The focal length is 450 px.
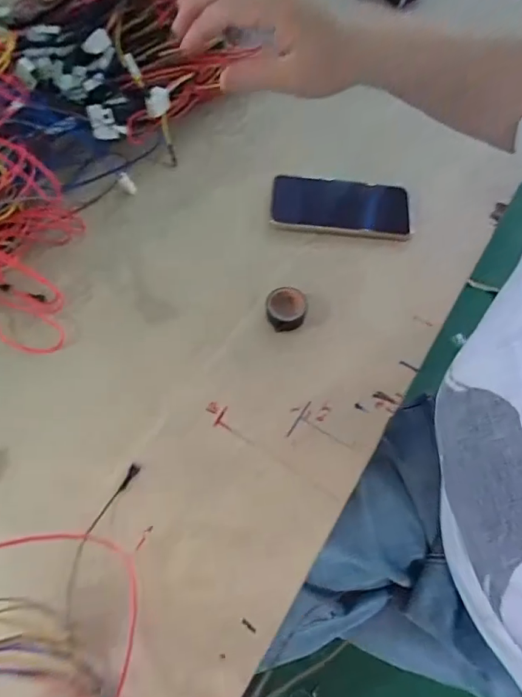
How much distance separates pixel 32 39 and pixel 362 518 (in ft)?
2.154

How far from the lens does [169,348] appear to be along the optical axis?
43.9 cm

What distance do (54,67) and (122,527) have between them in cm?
51.9

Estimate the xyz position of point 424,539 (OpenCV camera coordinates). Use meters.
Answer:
(0.168, 0.196, 0.464)

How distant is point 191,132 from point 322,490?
0.468 m

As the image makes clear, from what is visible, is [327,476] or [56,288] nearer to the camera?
[327,476]

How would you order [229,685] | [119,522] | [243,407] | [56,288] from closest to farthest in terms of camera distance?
[229,685], [119,522], [243,407], [56,288]

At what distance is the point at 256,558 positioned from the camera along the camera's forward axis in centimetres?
36.1

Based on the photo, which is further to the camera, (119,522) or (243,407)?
(243,407)

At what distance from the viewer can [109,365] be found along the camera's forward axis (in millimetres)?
429

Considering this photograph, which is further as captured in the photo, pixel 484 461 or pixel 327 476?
pixel 327 476

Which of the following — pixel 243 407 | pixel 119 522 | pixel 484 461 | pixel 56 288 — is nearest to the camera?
pixel 484 461

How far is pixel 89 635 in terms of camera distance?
32.7cm

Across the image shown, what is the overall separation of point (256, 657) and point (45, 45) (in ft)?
2.160

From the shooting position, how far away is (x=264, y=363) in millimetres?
443

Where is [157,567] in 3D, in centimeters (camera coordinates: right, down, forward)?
(-8.0, 16.9, 35.2)

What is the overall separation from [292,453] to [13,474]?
0.785 feet

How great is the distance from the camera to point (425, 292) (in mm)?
483

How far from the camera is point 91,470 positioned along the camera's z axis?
0.388 meters

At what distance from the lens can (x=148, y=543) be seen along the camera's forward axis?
359 millimetres

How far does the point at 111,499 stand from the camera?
0.373 meters

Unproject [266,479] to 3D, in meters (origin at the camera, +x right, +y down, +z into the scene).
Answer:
(0.005, 0.112, 0.387)

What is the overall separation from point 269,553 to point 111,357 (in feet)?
0.741
